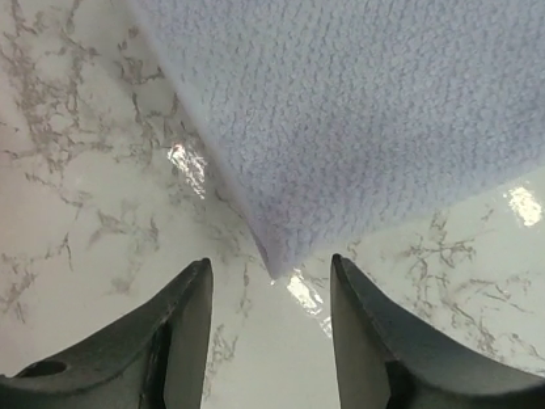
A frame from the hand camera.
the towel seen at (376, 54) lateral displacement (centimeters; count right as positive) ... +3.8
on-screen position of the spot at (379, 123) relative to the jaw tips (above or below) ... above
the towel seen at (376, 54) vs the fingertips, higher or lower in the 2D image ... higher
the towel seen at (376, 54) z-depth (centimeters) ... 18.5
